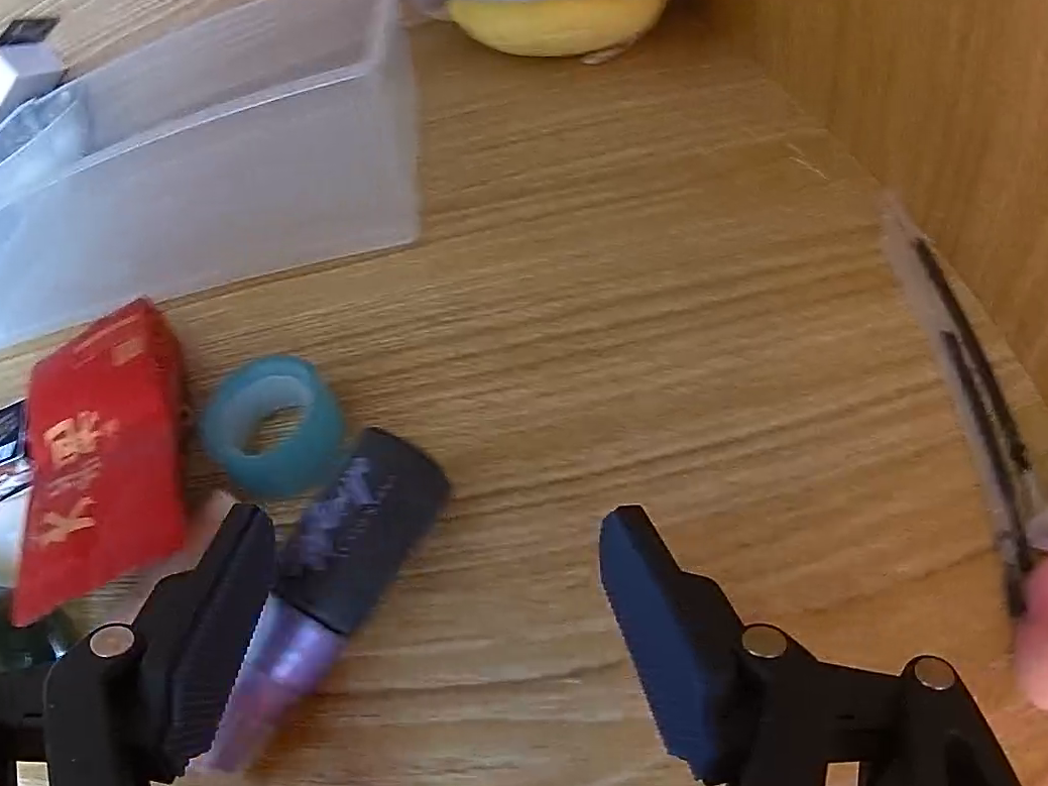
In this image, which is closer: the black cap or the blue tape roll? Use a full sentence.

When the black cap and the blue tape roll are compared by distance to the camera, the closer is the black cap.

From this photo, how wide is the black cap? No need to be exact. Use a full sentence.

A grasp on the black cap requires a jaw opening of about 2 centimeters.

